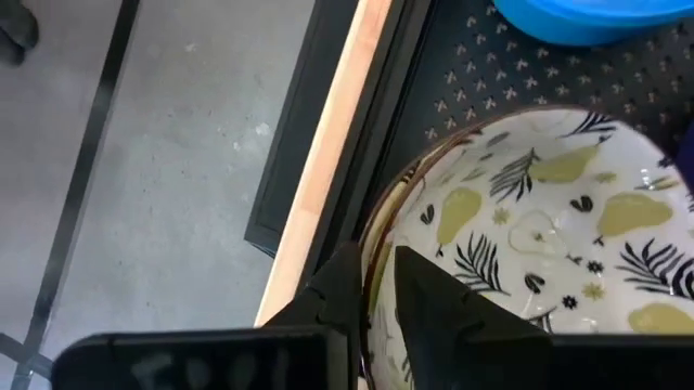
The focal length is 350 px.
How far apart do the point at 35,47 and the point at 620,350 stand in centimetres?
186.6

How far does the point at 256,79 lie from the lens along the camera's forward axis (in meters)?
1.117

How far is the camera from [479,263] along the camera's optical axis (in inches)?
5.10

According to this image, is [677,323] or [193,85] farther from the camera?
[193,85]

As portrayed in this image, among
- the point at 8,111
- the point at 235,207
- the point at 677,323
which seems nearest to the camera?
the point at 677,323

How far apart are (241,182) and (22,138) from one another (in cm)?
94.7

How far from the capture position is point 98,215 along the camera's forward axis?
1.255 meters

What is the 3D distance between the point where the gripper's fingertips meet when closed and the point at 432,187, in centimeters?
2.9

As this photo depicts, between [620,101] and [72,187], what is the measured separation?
160.5 centimetres

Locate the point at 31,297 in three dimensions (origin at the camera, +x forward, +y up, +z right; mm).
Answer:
(1320, -376, -1209)

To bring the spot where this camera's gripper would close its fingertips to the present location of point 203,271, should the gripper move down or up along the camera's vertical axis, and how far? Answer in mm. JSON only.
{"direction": "down", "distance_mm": 223}

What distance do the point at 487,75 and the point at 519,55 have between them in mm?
19

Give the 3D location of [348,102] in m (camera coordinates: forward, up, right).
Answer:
(0.195, 0.053, -0.001)

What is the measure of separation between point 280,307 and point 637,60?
0.745ft

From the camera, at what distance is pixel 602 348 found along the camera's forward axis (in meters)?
0.036

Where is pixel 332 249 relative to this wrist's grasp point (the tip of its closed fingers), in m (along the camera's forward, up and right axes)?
(0.077, -0.008, -0.020)

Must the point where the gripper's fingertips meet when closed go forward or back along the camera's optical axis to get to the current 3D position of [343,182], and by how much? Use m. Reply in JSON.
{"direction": "forward", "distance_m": 0.072}

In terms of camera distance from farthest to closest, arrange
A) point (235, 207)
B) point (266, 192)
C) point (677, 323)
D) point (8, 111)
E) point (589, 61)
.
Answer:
point (8, 111), point (235, 207), point (266, 192), point (589, 61), point (677, 323)

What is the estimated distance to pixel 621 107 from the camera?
0.173 m

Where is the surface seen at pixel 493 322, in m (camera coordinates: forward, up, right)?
(0.062, -0.022, 0.025)

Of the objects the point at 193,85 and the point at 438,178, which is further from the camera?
the point at 193,85

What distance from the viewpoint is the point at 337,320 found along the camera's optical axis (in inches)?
2.44

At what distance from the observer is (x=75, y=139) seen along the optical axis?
127.7 centimetres

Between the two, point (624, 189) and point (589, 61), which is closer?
point (624, 189)

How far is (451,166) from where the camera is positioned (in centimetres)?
11.4

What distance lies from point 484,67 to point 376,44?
0.059 metres

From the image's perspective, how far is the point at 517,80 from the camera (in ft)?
0.600
